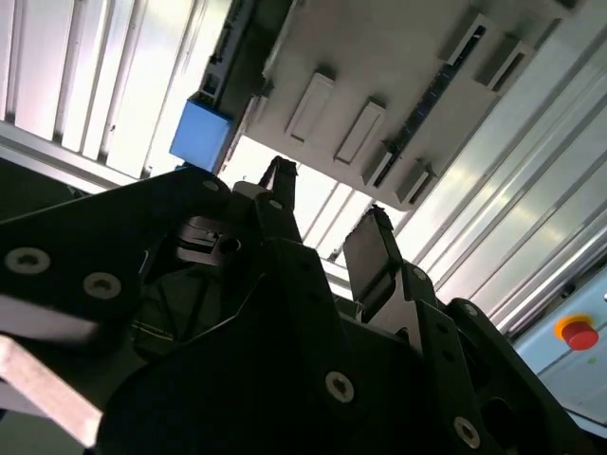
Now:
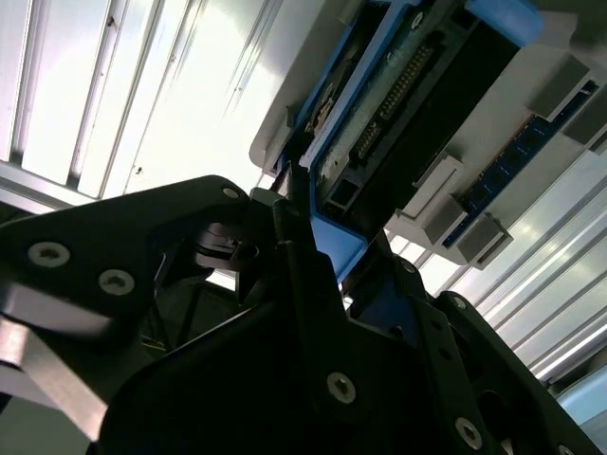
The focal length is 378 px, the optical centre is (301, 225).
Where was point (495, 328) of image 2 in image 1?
[447, 277]
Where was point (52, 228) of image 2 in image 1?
on the gripper
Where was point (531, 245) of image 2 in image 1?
[470, 188]
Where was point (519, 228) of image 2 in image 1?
[453, 172]
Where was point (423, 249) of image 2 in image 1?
[367, 197]
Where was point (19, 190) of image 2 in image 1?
[12, 145]
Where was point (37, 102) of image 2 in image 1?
[24, 69]
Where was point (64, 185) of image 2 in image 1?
[51, 141]
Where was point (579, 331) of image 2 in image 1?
[529, 279]
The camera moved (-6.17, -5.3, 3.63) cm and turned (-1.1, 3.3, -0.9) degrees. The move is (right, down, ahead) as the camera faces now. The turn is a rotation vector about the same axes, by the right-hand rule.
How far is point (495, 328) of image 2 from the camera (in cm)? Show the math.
In image 1: (447, 277)
Lens distortion: small
With the camera's turn undone = (447, 277) rotated by (1.1, -3.3, 0.9) degrees = (421, 271)
Parallax in x = 421 - 495 = -74 px
Pixels from centre = 421 - 301 = 120 px
Depth = (focal length × move right - pixels from centre × move ahead) / parallax = (378 × (-6.17) - 120 × 3.63) / (-74) = (-2332.26 - 435.6) / (-74) = -2767.86 / (-74) = 37.4 cm
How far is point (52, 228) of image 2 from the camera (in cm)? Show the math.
In image 1: it moves with the camera, so can't triangulate
Depth ≈ 6.9 cm
